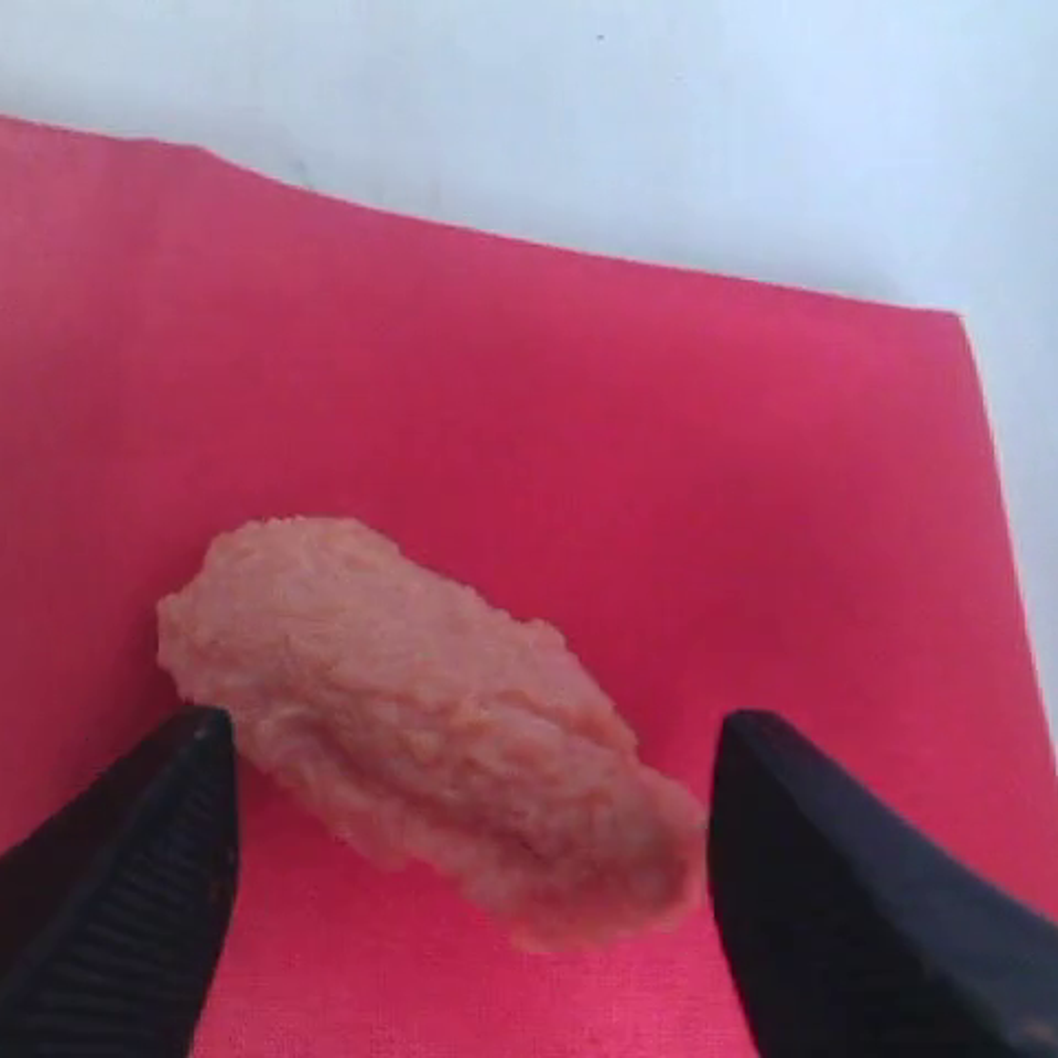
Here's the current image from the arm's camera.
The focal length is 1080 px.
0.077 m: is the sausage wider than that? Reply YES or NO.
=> NO
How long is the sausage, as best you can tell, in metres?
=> 0.070
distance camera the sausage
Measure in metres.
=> 0.120
